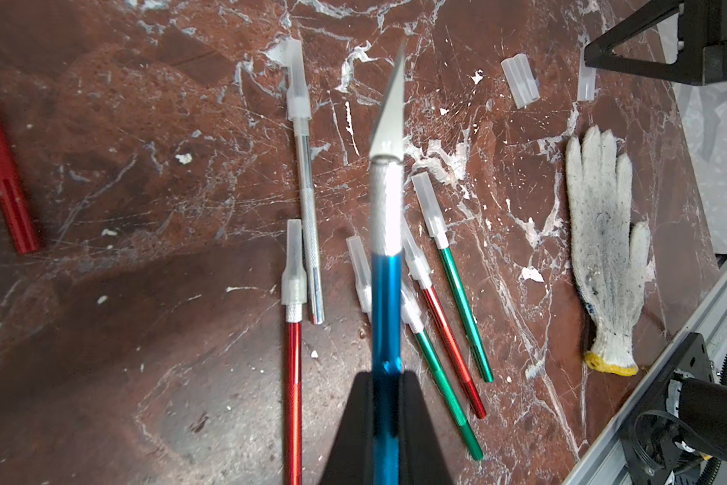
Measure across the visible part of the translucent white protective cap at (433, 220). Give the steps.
True span ≈ 4.9 cm
Opposite edges: (420, 173), (442, 248)
Apparent span = √((442 − 420)² + (248 − 173)²) = 78 px
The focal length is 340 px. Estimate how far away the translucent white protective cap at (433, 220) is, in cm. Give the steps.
Distance = focal length × true span ÷ apparent span = 340 × 4.9 ÷ 78 = 21.4 cm
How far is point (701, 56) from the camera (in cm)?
21.1
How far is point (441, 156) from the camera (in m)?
0.247
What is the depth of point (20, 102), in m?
0.136
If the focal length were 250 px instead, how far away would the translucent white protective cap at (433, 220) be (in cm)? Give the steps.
Distance = focal length × true span ÷ apparent span = 250 × 4.9 ÷ 78 = 15.7 cm
